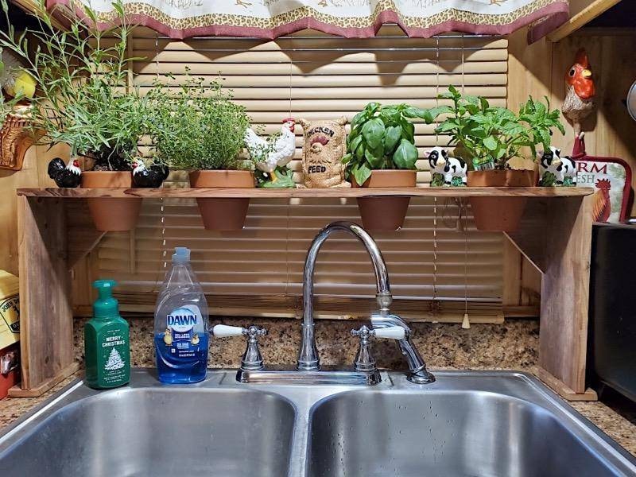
Question: Estimate, in the real 3D scene, the distance from the chicken feed sack seen at column 323, row 153 to the rooster figurine seen at column 579, row 92. No need to be exact. Don't use digits.
Answer: forty-nine centimetres

Question: Camera distance of the chicken feed sack seen at column 323, row 153? No need to be exact. Don't use digits.
Answer: one hundred forty-two centimetres

Question: How far is the green soap bottle seen at column 106, row 342 from where the picture was taken? No need to be exact. Don't use digits.
Answer: one hundred forty centimetres

Question: How far is the terracotta pot seen at column 499, row 205 away from the green soap bottle seen at column 106, row 342? No need to be exact. Don't use digits.
Answer: seventy-three centimetres

